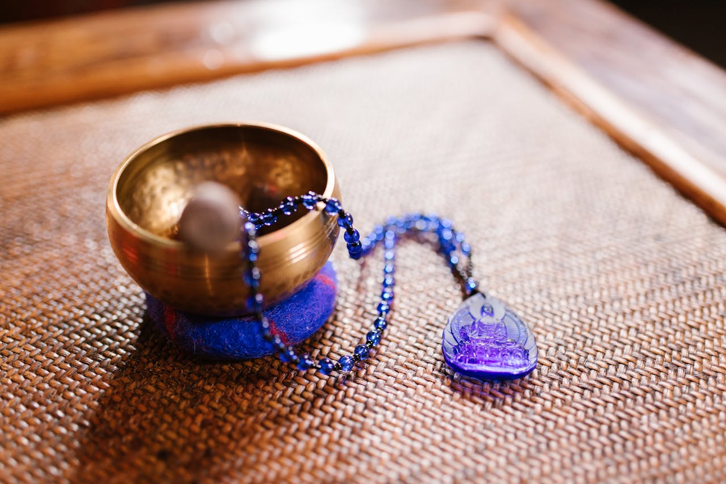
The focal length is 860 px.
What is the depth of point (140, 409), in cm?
40.0
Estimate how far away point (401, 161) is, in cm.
58.5
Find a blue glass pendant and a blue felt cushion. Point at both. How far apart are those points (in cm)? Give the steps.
Blue glass pendant: pixel (489, 341), depth ≈ 41.9 cm
Blue felt cushion: pixel (246, 328), depth ≈ 40.7 cm
Gap across the image ≈ 11.7 cm
Depth gap = 41.9 - 40.7 = 1.2 cm
Straight-line distance = √(gap across the image² + depth gap²) = √(11.7² + 1.2²) = 11.8 cm
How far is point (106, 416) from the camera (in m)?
0.40
